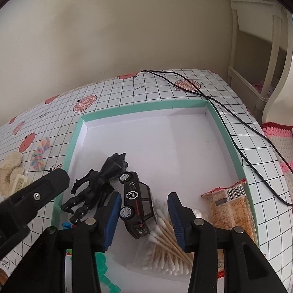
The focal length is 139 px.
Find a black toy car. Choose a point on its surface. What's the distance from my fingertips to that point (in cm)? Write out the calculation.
Where the fingertips would meet: pixel (144, 197), depth ≈ 12.9 cm
Black toy car: pixel (138, 205), depth ≈ 11.6 cm
Forward = object depth − fingertip depth = 11.6 − 12.9 = -1.3 cm
Right of the fingertips ≈ -0.5 cm
Down from the fingertips ≈ 0.4 cm
Straight-line distance = √(forward² + right² + down²) = √((-1.3)² + (-0.5)² + 0.4²) = 1.4 cm
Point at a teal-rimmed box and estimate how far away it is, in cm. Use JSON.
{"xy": [226, 140], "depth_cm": 16.4}
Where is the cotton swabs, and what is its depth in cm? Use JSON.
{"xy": [167, 246], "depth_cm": 10.7}
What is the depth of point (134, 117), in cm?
23.2
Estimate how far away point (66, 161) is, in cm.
17.7
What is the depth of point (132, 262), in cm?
12.1
